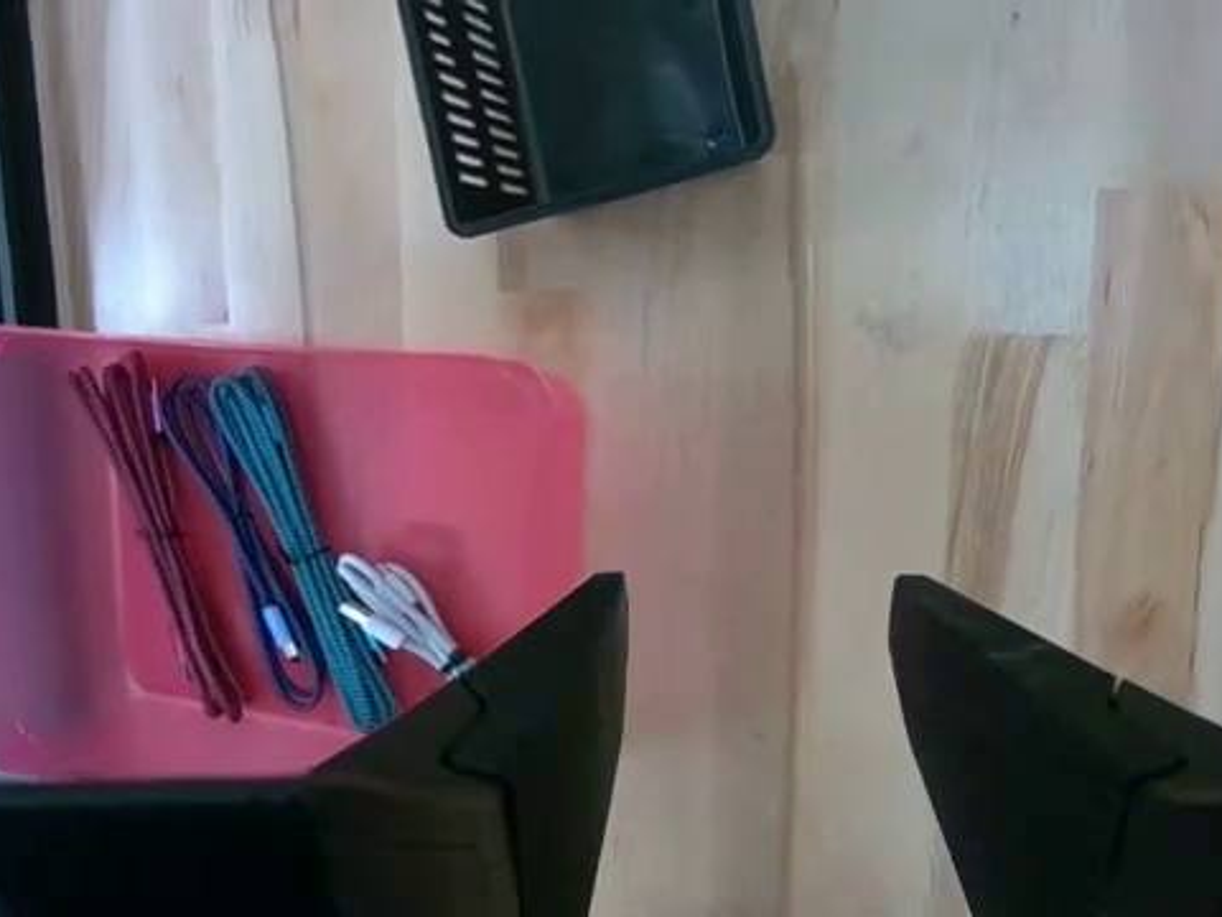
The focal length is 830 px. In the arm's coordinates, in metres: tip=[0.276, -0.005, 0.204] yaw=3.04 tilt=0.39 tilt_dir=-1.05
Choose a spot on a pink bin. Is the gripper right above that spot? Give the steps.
Pink bin: at (250, 546)
Spot straight below the gripper: (843, 497)
Offset right in the picture ≈ -0.256 m
Offset up in the picture ≈ -0.024 m
Picture right, in the arm's axes = (cos(yaw), sin(yaw)) = (cos(3.04), sin(3.04)) = (-0.995, 0.101)
Picture up, in the arm's axes = (-sin(yaw), cos(yaw)) = (-0.101, -0.995)
Move = offset right · picture right + offset up · picture up = -0.256 · (-0.995, 0.101) + (-0.024) · (-0.101, -0.995) = (0.257, -0.002) m
Goal = tip + move = (0.276, -0.005) + (0.257, -0.002) = (0.533, -0.007) m
Length of the move = √(0.257² + (-0.002)²) = 0.257 m
Lined up (within 0.02 m)? 0.257 ≥ 0.02, so no
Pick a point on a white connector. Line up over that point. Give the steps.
White connector: at (388, 607)
Spot straight below the gripper: (843, 497)
Offset right in the picture ≈ -0.185 m
Offset up in the picture ≈ -0.047 m
Picture right, in the arm's axes = (cos(yaw), sin(yaw)) = (cos(3.04), sin(3.04)) = (-0.995, 0.101)
Picture up, in the arm's axes = (-sin(yaw), cos(yaw)) = (-0.101, -0.995)
Move = offset right · picture right + offset up · picture up = -0.185 · (-0.995, 0.101) + (-0.047) · (-0.101, -0.995) = (0.189, 0.028) m
Goal = tip + move = (0.276, -0.005) + (0.189, 0.028) = (0.465, 0.023) m
Length of the move = √(0.189² + 0.028²) = 0.191 m
Lined up already (within 0.02 m)? 0.191 ≥ 0.02, so no
